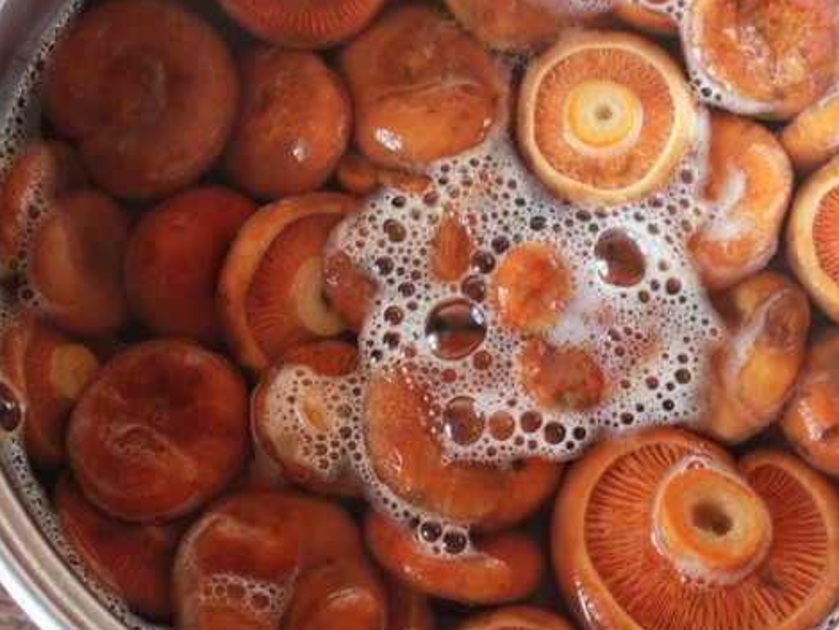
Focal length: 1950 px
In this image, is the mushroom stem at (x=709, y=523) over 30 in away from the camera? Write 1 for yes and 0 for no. 0
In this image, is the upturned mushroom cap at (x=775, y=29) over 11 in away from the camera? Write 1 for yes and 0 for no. 1
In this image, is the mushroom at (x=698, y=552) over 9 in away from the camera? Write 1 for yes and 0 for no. 1
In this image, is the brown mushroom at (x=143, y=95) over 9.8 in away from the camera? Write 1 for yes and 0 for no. 1
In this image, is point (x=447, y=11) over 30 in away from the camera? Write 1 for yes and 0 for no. 0
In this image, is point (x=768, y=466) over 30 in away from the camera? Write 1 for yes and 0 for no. 0
